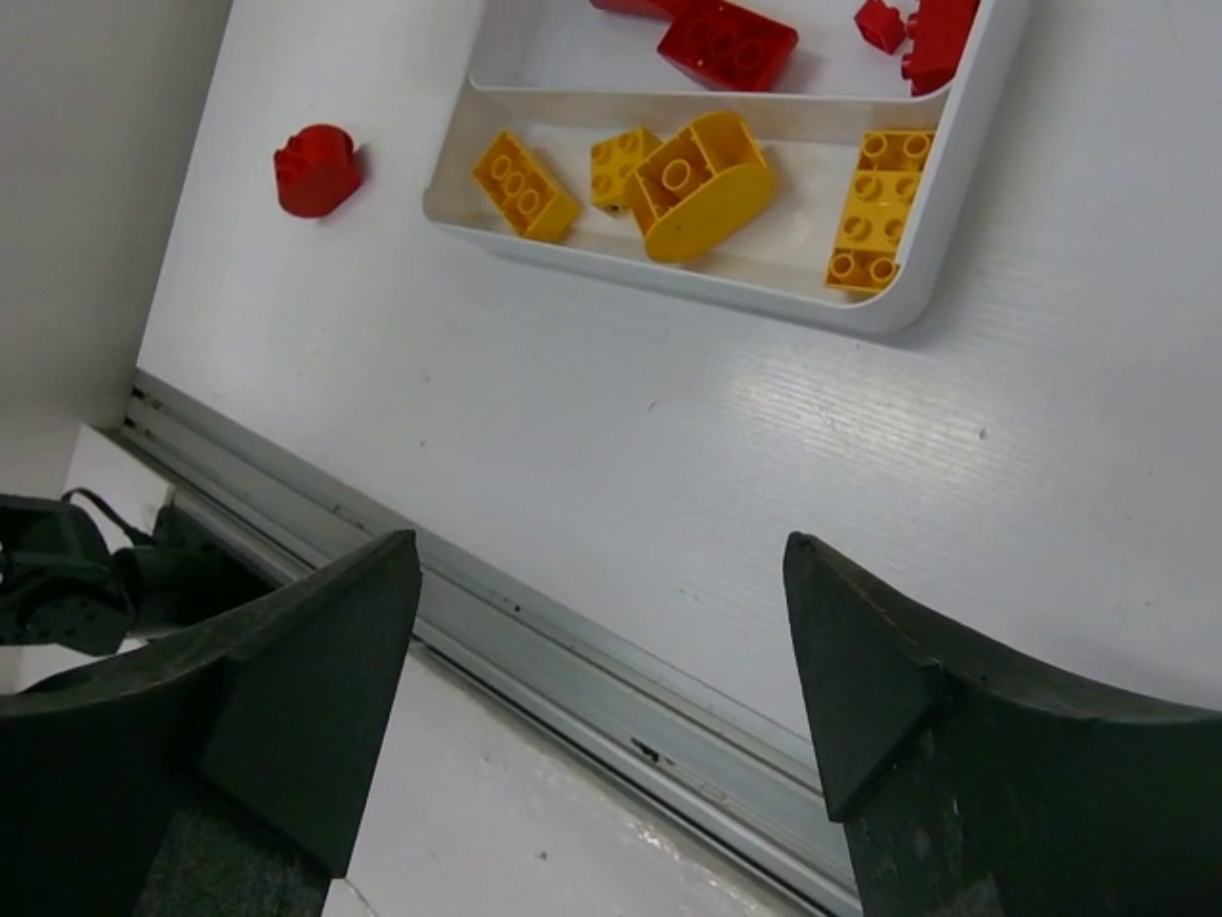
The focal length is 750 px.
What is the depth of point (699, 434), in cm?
34.2
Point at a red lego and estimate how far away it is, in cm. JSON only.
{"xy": [316, 163], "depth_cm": 48.4}
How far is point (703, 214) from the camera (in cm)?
31.7
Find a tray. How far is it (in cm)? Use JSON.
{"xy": [566, 104], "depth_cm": 38.0}
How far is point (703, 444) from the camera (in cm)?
34.0
